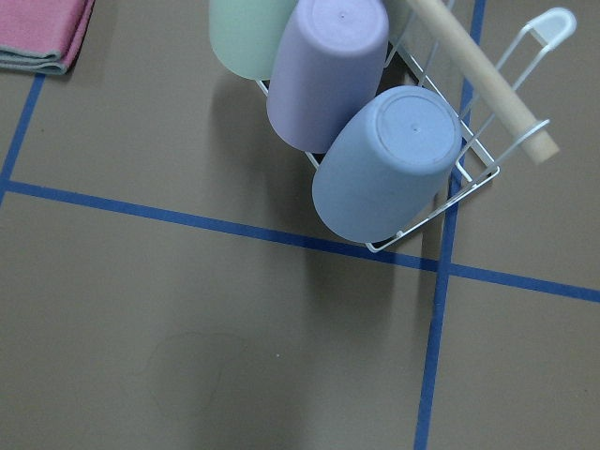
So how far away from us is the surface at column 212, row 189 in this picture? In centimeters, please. 38.8 centimeters.
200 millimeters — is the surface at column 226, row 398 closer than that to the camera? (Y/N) N.
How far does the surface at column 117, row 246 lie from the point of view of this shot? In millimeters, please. 379 millimeters.
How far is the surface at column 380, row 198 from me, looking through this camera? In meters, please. 0.256 meters.
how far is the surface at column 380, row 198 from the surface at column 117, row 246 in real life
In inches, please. 9.6 inches.
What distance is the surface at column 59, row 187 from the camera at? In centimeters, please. 39.1 centimeters.
